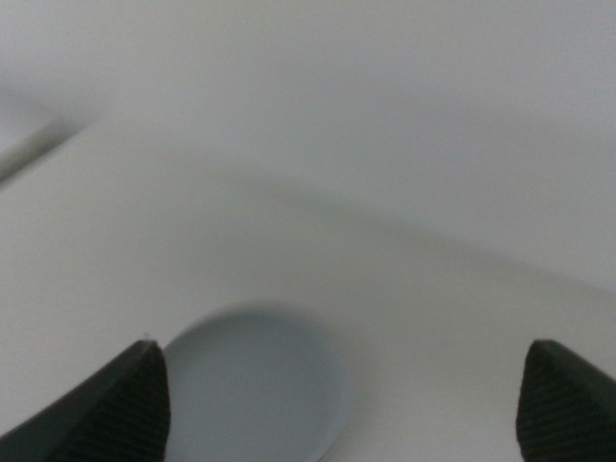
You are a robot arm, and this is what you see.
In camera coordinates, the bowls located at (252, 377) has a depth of 21.4 in.
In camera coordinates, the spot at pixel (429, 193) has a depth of 24.8 in.
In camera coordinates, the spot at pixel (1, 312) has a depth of 24.2 in.
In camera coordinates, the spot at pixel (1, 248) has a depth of 27.3 in.
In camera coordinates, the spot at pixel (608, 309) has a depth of 23.4 in.
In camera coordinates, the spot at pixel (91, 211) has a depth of 29.2 in.
